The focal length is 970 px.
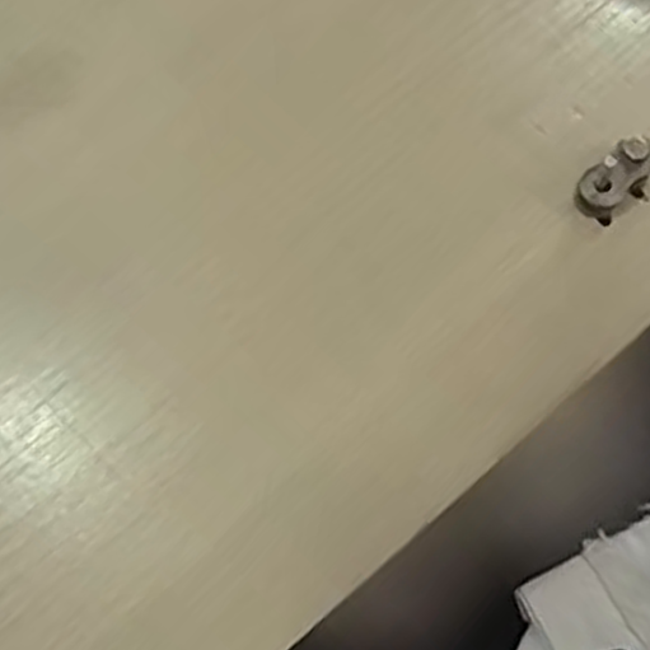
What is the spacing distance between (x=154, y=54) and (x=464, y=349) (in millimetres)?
121

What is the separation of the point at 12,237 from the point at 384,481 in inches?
4.64

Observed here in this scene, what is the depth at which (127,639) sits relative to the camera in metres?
0.251

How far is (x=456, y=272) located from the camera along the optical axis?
0.258m

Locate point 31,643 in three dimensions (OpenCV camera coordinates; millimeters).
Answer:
(-70, 74, 250)

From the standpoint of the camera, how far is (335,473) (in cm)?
25.6

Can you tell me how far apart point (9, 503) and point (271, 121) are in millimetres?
119

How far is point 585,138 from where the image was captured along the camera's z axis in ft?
0.858

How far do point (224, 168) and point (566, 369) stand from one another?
0.106m

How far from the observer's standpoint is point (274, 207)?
0.265 meters

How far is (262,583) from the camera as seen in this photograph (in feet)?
0.833

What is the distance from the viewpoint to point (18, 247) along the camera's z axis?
26.4cm

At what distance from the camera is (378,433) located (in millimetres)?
256

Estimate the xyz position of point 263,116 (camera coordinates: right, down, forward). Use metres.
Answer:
(-0.017, -0.059, 0.269)

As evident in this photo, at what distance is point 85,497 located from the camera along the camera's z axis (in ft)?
0.842

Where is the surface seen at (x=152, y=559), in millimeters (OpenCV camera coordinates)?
(-43, 57, 255)

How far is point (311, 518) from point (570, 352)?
0.078m
